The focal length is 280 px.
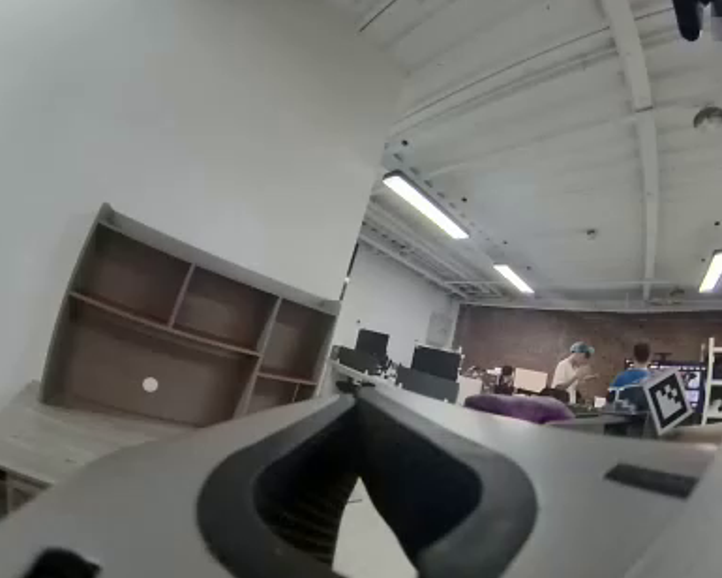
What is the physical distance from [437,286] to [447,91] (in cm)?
484.0

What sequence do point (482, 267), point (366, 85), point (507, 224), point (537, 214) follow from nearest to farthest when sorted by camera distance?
point (366, 85) < point (537, 214) < point (507, 224) < point (482, 267)

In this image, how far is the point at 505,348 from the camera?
5783 millimetres

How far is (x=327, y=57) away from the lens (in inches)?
45.55

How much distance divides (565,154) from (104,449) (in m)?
2.933

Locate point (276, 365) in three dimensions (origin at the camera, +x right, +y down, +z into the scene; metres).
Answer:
(-0.326, 0.304, 1.072)

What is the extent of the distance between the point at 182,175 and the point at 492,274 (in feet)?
16.579

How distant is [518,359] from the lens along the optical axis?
217.84 inches

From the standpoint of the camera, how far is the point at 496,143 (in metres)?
1.935

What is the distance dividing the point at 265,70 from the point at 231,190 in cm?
58.3

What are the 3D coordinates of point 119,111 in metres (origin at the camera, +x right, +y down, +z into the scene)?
(-0.806, -0.578, 0.636)

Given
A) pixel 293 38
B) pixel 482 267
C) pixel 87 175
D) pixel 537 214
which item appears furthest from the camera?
pixel 482 267

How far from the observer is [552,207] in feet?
8.335

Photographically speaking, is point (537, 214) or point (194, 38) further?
point (537, 214)

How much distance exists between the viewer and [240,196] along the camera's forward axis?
95.8 centimetres

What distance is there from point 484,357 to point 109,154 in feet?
22.008

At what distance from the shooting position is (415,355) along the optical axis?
10.684ft

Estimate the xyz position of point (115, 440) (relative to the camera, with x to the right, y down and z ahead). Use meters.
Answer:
(-0.634, 0.424, 0.557)

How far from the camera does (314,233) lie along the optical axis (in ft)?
3.865

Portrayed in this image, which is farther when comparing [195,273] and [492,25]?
[492,25]

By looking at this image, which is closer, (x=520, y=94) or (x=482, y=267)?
(x=520, y=94)

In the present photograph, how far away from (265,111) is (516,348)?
6.237 metres

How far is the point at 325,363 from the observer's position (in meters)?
1.074
